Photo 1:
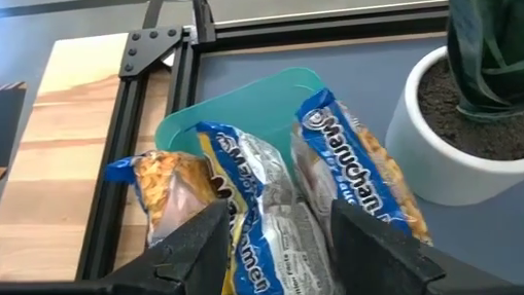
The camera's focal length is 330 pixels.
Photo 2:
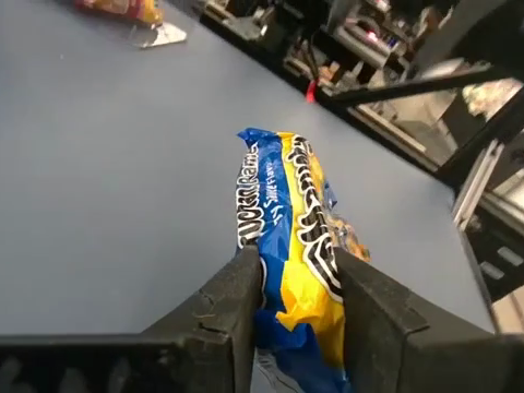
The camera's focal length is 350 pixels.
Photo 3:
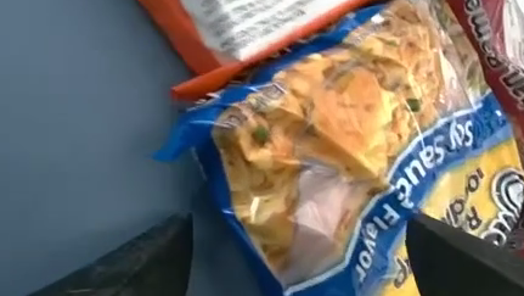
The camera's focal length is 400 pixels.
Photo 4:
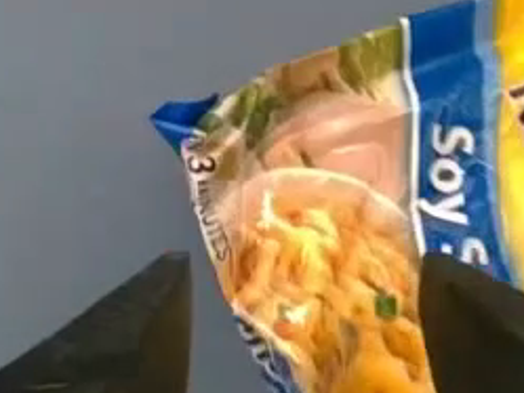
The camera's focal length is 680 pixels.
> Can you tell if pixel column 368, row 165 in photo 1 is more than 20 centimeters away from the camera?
no
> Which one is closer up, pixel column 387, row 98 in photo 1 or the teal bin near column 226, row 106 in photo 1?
teal bin near column 226, row 106 in photo 1
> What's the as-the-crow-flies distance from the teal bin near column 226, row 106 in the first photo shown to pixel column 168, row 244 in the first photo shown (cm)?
18.6
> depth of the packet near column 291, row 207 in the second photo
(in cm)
10.3
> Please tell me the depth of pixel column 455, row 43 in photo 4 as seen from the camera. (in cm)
14.0
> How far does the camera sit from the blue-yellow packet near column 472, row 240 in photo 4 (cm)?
13.4
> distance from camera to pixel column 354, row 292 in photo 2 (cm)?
8.1
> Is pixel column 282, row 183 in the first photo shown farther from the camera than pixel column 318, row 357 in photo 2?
yes
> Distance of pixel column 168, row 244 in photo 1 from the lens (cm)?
7.2
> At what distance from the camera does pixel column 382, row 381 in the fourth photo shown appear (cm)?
13.0
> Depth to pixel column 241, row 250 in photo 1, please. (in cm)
15.6
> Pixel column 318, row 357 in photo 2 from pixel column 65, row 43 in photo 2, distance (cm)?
34.2
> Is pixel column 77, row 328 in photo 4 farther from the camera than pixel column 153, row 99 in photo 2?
no
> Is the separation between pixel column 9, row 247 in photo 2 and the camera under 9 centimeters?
no
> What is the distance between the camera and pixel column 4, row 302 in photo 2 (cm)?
14.2
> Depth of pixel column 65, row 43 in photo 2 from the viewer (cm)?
31.0
